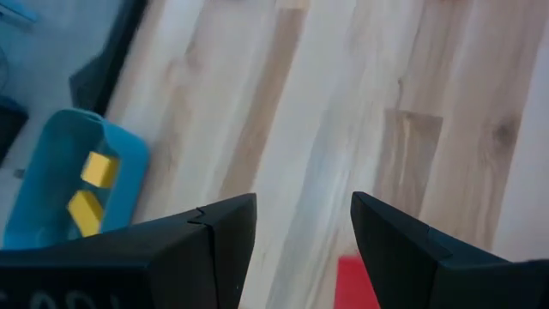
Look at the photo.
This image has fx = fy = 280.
How far back from the lens is the blue tray seen at column 73, row 185? Tell me briefly. Answer: The depth is 31.7 centimeters.
Distance of the spot at pixel column 147, row 72 relative to the blue tray seen at column 73, row 185? Tell me briefly. Answer: Approximately 15.6 centimeters.
If you stretched a string from the spot at pixel column 171, row 51 straight to the spot at pixel column 273, row 251, how long would it be? Tell me briefly. Answer: Best guess: 25.2 centimeters.
